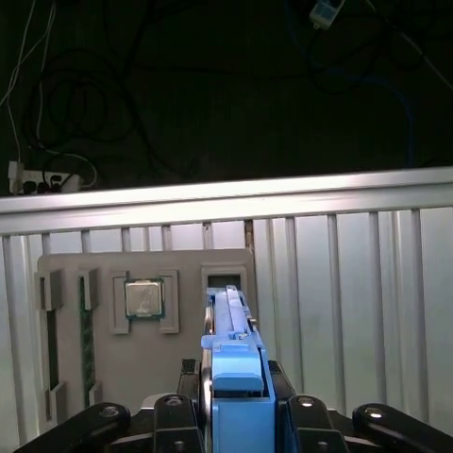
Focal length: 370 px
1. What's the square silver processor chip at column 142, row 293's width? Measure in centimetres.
About 3.4 cm.
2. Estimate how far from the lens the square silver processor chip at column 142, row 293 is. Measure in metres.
I'd estimate 0.344 m.
